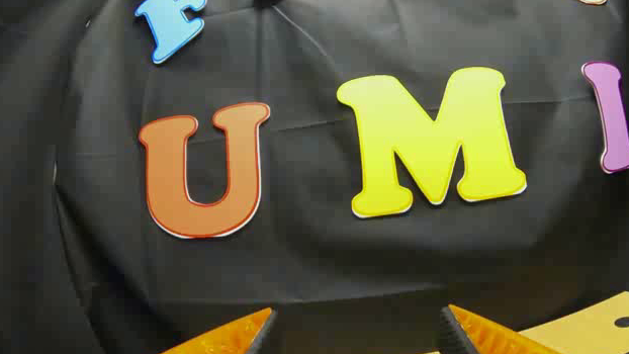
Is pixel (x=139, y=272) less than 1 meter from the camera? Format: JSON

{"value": true}

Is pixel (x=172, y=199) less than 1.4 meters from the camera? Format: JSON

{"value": true}

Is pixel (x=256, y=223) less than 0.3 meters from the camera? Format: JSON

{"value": false}

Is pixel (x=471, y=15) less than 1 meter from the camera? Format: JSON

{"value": true}

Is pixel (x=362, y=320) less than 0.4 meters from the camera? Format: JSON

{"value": false}

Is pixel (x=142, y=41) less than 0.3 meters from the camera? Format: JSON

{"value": false}

